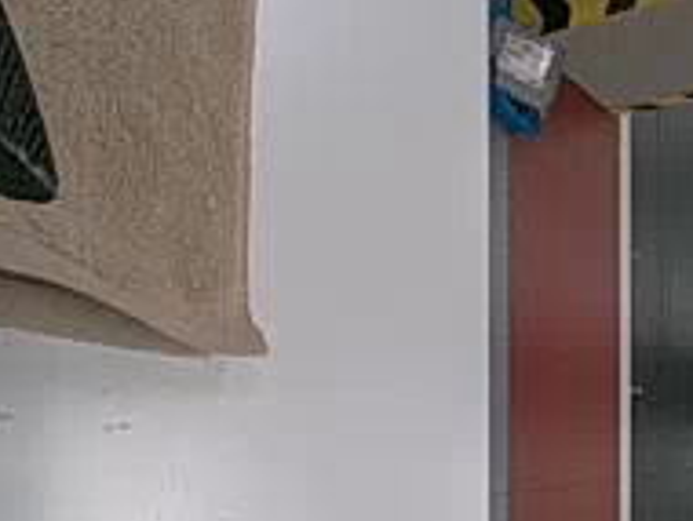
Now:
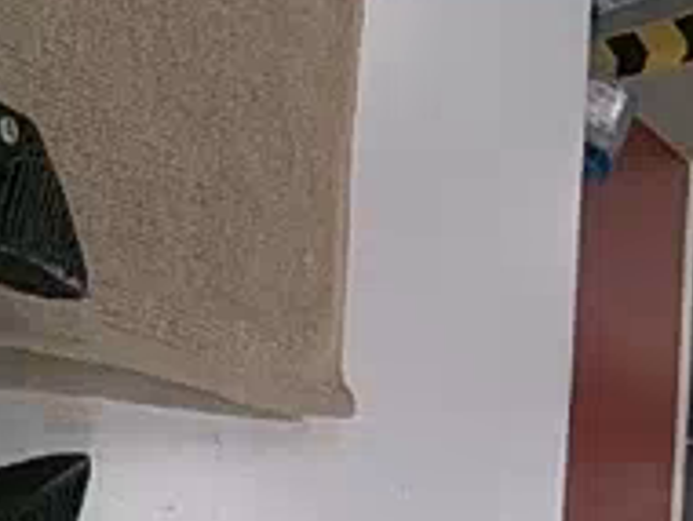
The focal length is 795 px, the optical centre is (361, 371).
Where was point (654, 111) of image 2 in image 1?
[580, 66]
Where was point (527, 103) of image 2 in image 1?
[428, 29]
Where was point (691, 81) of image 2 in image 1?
[616, 35]
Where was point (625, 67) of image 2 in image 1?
[550, 23]
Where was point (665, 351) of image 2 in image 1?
[605, 304]
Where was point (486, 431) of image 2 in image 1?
[407, 339]
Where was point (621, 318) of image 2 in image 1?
[561, 273]
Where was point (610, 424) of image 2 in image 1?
[556, 377]
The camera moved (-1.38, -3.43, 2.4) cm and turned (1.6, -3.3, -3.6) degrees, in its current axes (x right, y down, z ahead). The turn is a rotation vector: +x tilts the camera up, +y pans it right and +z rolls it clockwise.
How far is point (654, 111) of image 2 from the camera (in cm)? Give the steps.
Match in image 1: (580, 66)
Lens distortion: small
Corrected for the turn = (580, 66) rotated by (-1.6, 3.3, 3.6) degrees = (646, 102)
Parallax in y = 102 - 111 = -9 px, too small to triangulate
Estimated depth: about 241.4 cm
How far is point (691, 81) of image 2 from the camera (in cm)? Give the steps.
Match in image 1: (616, 35)
Lens distortion: small
Corrected for the turn = (616, 35) rotated by (-1.6, 3.3, 3.6) degrees = (685, 72)
Parallax in y = 72 - 81 = -9 px, too small to triangulate
Estimated depth: about 221.7 cm
